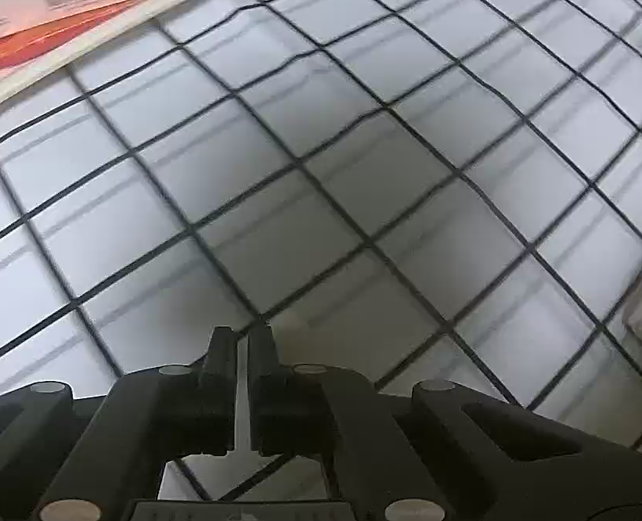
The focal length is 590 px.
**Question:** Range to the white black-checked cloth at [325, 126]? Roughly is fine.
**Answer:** About 9 inches.

